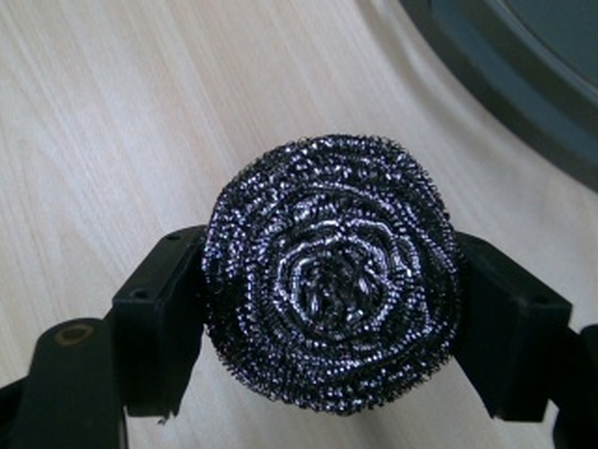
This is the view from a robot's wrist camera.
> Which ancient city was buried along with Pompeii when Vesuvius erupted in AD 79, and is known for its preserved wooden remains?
Herculaneum was buried in the same eruption and is known for its preserved wooden remains.
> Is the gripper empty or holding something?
Holding something
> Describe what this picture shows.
A black gripper holds a round, shiny metal scourer over a pale wood-grain surface, with part of a dark, curved object in the top right corner.
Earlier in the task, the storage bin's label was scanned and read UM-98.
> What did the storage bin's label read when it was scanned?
The storage bin's label read UM-98.
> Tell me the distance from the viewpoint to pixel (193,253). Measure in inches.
I'd estimate 3.1 inches.
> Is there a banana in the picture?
No, there isn't.
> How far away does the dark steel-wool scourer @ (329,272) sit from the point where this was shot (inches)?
I'd say 2.6 inches.
